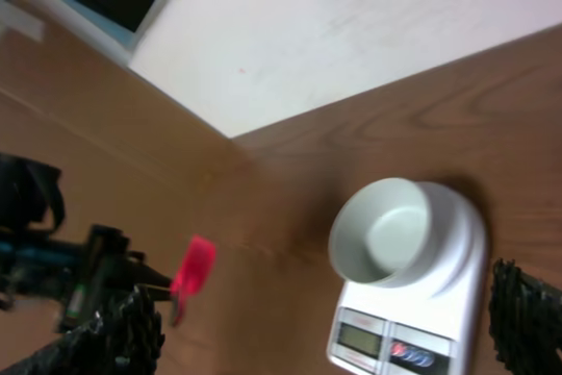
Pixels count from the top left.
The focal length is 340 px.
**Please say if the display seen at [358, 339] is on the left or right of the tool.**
Right.

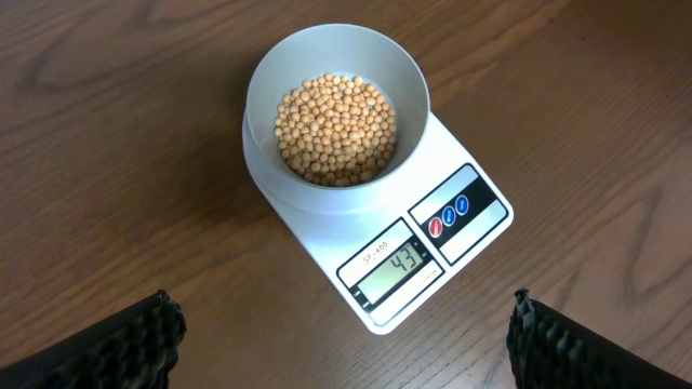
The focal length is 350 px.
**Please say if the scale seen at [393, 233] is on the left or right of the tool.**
Right.

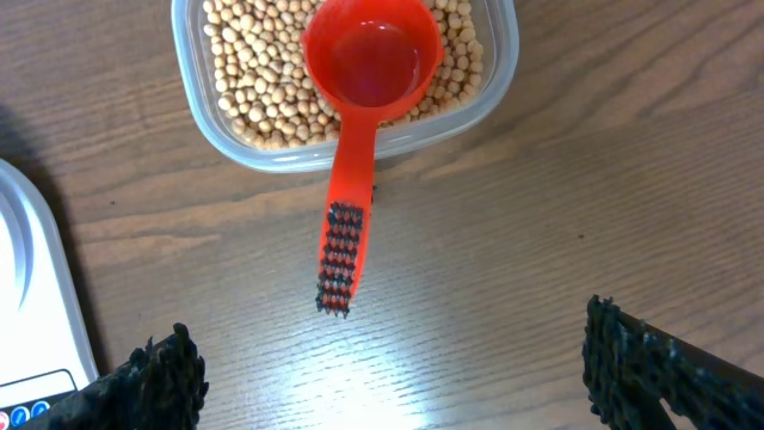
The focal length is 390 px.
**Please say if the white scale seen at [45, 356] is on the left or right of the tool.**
Left.

